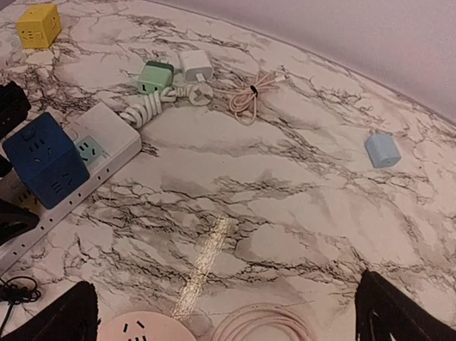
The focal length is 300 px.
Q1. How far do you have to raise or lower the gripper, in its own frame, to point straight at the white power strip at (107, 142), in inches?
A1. down by 1.6 inches

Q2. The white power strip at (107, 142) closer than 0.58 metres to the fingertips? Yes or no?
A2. yes

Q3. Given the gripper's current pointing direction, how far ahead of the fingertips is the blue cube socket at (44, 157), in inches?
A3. 5.6 inches

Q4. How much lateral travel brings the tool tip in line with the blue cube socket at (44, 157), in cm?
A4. left by 15.5 centimetres

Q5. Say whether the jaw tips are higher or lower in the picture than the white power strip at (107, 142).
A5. lower

